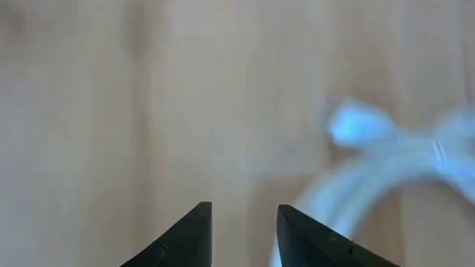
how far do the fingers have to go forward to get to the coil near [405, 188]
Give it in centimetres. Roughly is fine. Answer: 7 centimeters more.
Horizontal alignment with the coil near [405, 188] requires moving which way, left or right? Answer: The coil near [405, 188]? right.
